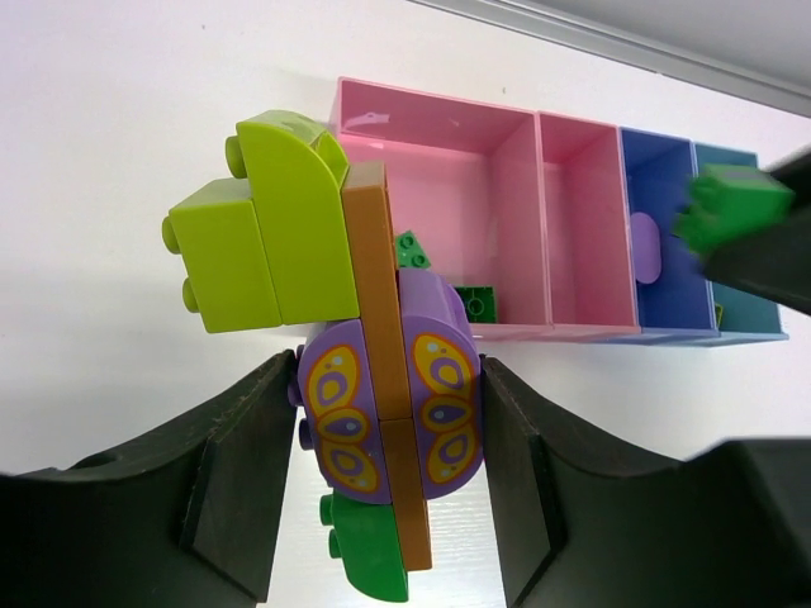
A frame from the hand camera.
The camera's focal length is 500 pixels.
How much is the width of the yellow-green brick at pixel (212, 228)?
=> 19mm
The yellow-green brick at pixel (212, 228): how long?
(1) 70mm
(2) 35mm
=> (2)
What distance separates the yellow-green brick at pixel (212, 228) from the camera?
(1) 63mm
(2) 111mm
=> (2)
